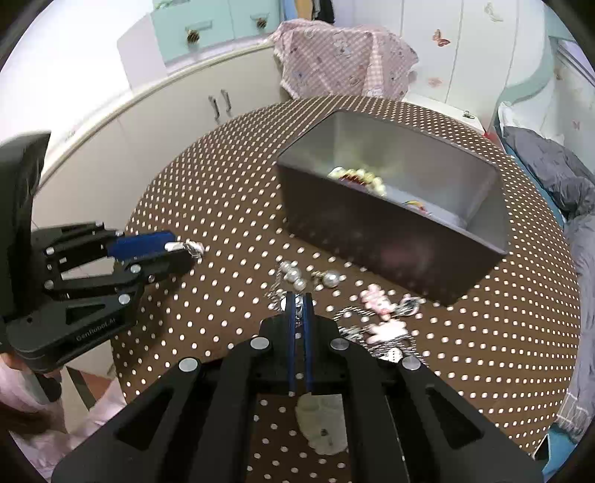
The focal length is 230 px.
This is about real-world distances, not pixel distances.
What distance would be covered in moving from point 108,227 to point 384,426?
770 millimetres

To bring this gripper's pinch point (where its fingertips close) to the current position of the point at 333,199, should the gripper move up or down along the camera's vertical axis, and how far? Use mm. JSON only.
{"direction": "up", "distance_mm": 60}

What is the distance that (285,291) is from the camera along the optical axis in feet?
0.498

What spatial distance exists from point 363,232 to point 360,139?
99mm

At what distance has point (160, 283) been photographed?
0.530ft

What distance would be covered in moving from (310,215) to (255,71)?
97.1 centimetres

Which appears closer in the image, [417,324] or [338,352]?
[338,352]

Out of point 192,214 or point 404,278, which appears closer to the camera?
point 404,278

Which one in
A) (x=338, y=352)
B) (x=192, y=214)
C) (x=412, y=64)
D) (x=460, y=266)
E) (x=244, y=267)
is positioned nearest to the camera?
(x=338, y=352)

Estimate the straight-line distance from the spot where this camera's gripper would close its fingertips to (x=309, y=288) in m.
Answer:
0.025

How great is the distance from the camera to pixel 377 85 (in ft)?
2.439

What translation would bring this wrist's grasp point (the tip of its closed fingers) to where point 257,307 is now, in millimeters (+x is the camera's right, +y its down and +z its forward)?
(-27, 7, 18)

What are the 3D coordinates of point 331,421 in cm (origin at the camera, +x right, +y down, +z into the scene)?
(1.9, 9.8, 9.6)

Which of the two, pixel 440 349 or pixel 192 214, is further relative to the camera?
pixel 192 214

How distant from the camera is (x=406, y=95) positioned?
3.839 ft

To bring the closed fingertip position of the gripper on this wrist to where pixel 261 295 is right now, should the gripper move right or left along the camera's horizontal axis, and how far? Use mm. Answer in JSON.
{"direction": "left", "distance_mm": 25}

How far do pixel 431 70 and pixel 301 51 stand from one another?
0.946m

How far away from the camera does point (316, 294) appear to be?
0.489 feet

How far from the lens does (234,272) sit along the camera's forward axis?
16.4cm

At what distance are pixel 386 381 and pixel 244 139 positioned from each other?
0.298 metres

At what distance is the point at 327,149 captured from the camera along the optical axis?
7.20 inches

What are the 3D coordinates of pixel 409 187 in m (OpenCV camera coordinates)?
(0.102, -0.050, 0.187)

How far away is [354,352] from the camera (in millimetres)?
70

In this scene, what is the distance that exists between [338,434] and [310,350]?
0.231 ft

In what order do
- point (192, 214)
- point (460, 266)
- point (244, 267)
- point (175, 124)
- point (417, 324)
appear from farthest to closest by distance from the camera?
point (175, 124) > point (192, 214) > point (244, 267) > point (417, 324) > point (460, 266)

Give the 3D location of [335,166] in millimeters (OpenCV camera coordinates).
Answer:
(37, -73, 212)

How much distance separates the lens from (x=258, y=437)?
96mm
